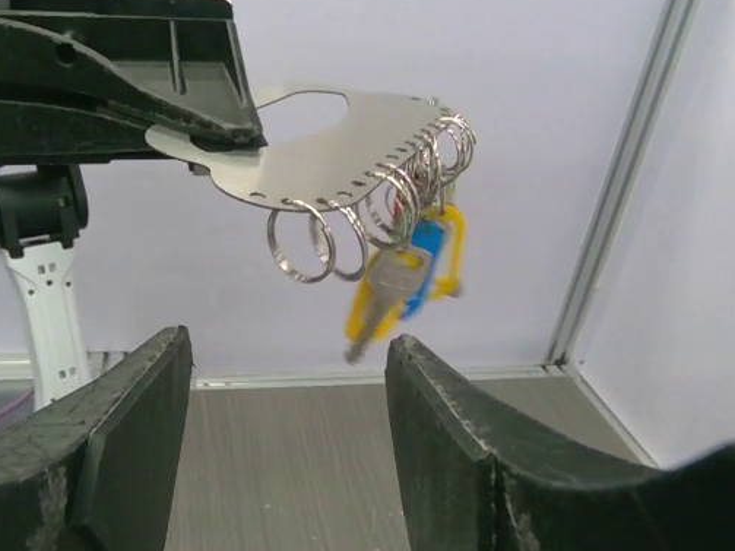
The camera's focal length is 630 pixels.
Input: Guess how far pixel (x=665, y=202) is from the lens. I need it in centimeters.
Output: It's 93.5 cm away.
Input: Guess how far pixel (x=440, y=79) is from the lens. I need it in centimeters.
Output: It's 86.4 cm away.
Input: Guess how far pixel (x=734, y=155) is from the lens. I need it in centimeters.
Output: It's 82.7 cm away.
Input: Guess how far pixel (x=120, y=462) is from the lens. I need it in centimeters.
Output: It's 8.4 cm away.
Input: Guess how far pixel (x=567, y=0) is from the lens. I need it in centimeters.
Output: It's 85.4 cm away.
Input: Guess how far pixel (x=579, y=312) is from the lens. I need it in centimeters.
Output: It's 111.4 cm away.
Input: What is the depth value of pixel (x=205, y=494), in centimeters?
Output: It's about 75.1 cm away.
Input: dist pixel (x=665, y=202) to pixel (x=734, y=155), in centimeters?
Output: Straight line: 12.2 cm.
